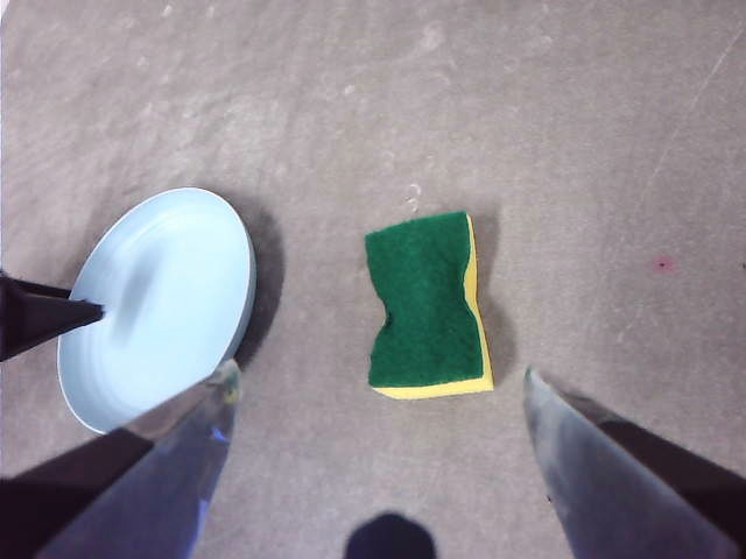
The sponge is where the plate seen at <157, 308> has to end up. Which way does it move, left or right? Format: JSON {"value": "right"}
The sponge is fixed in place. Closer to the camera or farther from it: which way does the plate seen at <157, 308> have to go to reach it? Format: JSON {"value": "closer"}
